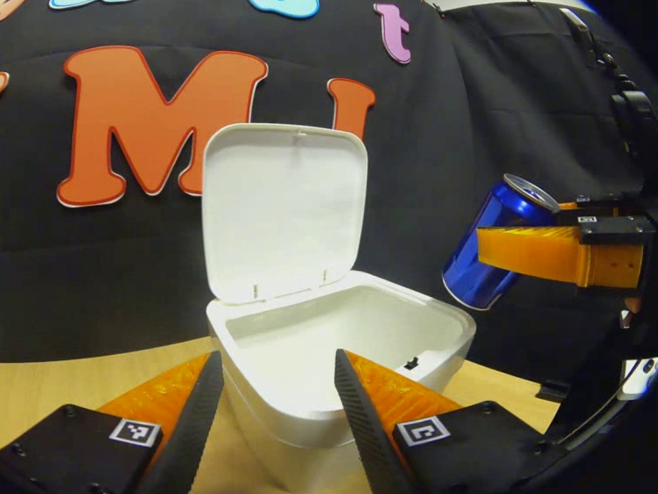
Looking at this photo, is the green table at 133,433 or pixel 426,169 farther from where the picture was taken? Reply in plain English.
This photo doesn't show any green table.
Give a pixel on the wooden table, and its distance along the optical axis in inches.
66,379, 12.6 in
